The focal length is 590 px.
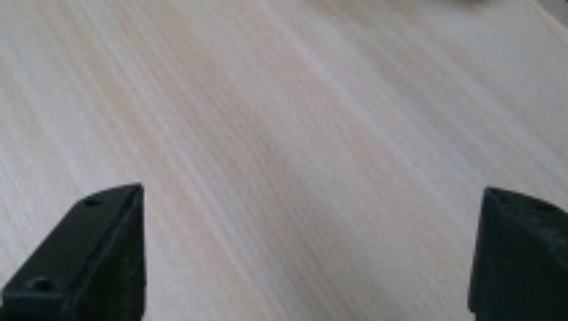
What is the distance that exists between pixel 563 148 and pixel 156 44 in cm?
12.7

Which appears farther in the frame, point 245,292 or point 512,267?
point 245,292

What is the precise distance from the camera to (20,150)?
18.6 cm

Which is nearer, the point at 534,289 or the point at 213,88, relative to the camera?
the point at 534,289

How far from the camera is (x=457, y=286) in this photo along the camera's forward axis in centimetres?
16.0

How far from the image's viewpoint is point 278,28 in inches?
7.47

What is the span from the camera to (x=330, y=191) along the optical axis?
172 millimetres

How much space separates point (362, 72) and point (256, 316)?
0.260 feet

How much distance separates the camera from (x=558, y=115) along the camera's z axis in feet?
0.565

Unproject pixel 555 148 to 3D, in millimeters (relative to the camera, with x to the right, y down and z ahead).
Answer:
(76, -3, 169)

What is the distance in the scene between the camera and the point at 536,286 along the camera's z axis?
8.5cm

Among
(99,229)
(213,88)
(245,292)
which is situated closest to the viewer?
(99,229)

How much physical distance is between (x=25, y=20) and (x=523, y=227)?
0.584 feet

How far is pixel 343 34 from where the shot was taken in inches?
7.35

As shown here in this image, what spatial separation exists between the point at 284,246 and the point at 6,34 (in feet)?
0.401

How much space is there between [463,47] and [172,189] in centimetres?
9.7

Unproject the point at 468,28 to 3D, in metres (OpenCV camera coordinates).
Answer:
(0.055, -0.040, 0.183)

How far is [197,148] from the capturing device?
18.0 cm

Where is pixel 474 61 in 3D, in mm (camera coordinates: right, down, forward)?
(56, -29, 180)

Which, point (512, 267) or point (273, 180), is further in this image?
point (273, 180)

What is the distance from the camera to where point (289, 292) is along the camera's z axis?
0.164 meters

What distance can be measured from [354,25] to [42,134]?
10.6 centimetres

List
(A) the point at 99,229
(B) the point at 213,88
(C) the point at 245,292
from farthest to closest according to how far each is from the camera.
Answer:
1. (B) the point at 213,88
2. (C) the point at 245,292
3. (A) the point at 99,229
